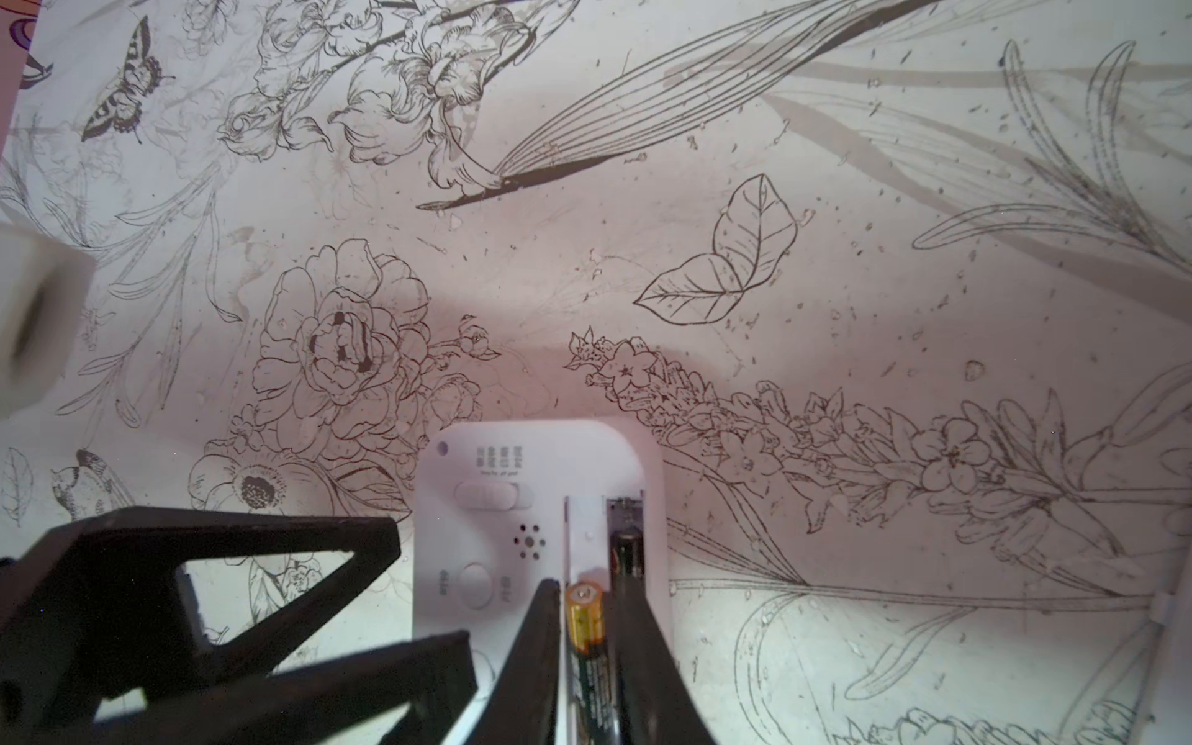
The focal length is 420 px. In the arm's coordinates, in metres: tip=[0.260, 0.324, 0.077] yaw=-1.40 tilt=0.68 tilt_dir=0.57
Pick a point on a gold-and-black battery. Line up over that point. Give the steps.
Gold-and-black battery: pixel (584, 637)
Where the gripper would land: (611, 575)
Gap right in the image ≈ -0.008 m
Gap up in the image ≈ -0.015 m
Image right, in the arm's axes = (cos(yaw), sin(yaw)) = (cos(-1.40), sin(-1.40)) = (0.170, -0.985)
Image up, in the arm's axes = (-sin(yaw), cos(yaw)) = (0.985, 0.170)
Move = gap right × image right + gap up × image up = -0.008 × (0.170, -0.985) + (-0.015) × (0.985, 0.170) = (-0.016, 0.005) m
New position = tip + move = (0.260, 0.324) + (-0.016, 0.005) = (0.244, 0.329) m
Length of the move = √((-0.016)² + 0.005²) = 0.017 m
Lined up to begin with (within 0.02 m)? 0.017 < 0.02, so yes
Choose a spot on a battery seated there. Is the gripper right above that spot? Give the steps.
Battery seated there: pixel (626, 551)
Where the gripper would land: (611, 575)
Gap right in the image ≈ 0.004 m
Gap up in the image ≈ 0.006 m
Image right, in the arm's axes = (cos(yaw), sin(yaw)) = (cos(-1.40), sin(-1.40)) = (0.170, -0.985)
Image up, in the arm's axes = (-sin(yaw), cos(yaw)) = (0.985, 0.170)
Move = gap right × image right + gap up × image up = 0.004 × (0.170, -0.985) + 0.006 × (0.985, 0.170) = (0.007, -0.003) m
New position = tip + move = (0.260, 0.324) + (0.007, -0.003) = (0.267, 0.321) m
Length of the move = √(0.007² + (-0.003)²) = 0.008 m
Lined up (within 0.02 m)? 0.008 < 0.02, so yes
